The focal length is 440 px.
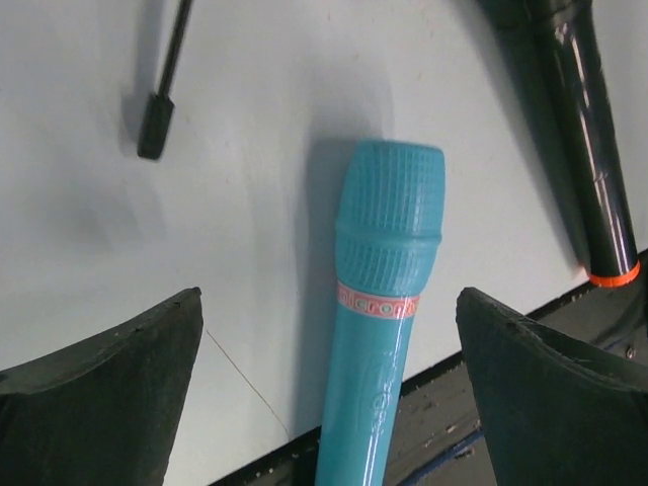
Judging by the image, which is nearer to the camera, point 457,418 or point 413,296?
point 413,296

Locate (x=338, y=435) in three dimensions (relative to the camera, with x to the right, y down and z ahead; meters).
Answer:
(0.007, 0.086, 0.193)

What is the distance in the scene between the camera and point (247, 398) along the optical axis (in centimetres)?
19.6

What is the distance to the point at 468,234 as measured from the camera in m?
0.243

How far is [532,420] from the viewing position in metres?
0.092

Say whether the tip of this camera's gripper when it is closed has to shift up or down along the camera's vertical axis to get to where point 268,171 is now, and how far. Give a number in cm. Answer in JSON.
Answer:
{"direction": "up", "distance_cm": 4.9}

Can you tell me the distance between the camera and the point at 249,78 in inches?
6.63

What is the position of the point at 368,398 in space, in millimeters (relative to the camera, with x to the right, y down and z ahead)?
(19, 67, 187)

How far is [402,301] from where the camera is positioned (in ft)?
0.577

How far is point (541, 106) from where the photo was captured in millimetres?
250

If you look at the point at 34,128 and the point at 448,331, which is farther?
the point at 448,331

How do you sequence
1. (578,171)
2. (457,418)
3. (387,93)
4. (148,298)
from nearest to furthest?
(148,298) < (387,93) < (578,171) < (457,418)

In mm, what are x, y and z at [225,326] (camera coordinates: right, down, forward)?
(-42, 35, 184)

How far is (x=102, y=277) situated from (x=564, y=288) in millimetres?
287

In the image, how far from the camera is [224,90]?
0.165 m

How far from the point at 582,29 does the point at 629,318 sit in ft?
0.841

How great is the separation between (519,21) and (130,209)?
0.187 m

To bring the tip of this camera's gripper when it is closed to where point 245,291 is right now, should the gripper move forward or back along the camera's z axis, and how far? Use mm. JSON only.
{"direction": "forward", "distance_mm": 36}

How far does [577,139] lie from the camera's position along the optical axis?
22.7 cm

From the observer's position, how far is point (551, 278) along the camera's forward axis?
0.951ft

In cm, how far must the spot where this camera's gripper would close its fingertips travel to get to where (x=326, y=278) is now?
5.4

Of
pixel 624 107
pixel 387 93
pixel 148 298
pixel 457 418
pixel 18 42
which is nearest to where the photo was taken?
pixel 18 42

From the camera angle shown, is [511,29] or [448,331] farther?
[448,331]

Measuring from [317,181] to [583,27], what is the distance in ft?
0.471

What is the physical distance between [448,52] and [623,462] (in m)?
0.195

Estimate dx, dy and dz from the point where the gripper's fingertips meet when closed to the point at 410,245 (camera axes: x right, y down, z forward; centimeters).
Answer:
(3.2, -1.8, 1.8)

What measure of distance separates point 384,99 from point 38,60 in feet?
0.434
